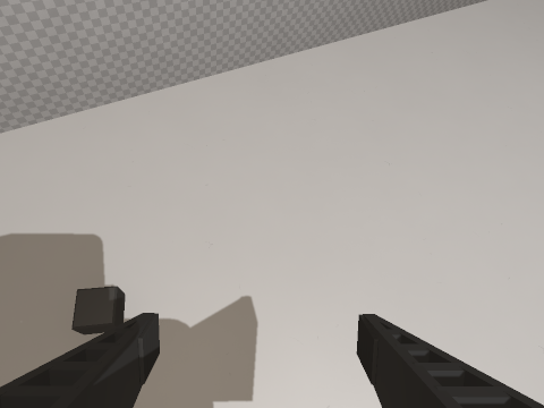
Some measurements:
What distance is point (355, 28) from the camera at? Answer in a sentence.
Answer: Point (355, 28) sits about 35.1 inches away.
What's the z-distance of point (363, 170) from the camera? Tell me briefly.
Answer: Somewhere near 10.6 inches.
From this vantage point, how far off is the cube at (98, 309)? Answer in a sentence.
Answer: It's roughly 6.8 inches from the lens.
